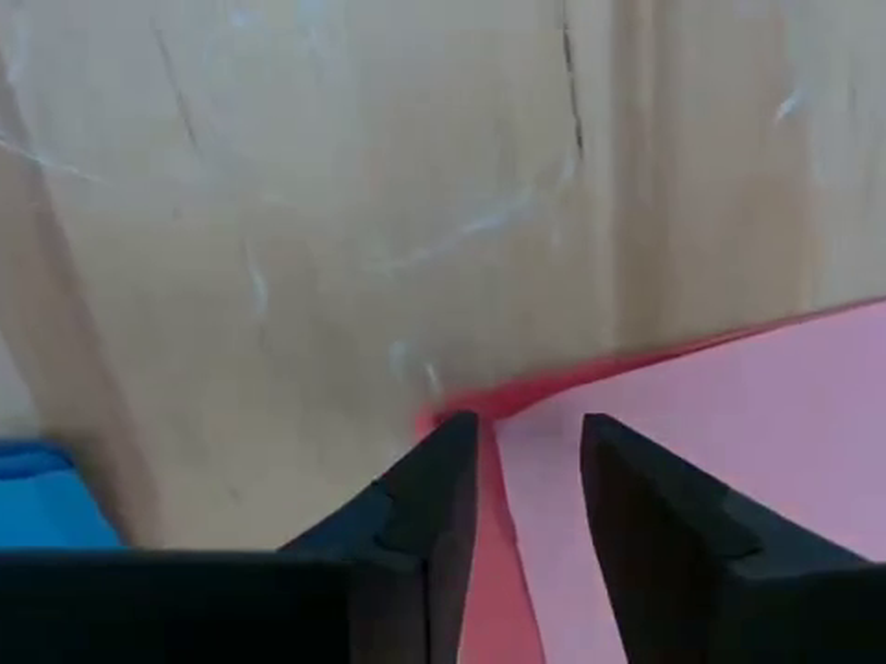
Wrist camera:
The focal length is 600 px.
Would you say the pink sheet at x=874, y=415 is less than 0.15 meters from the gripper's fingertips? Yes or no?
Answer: yes
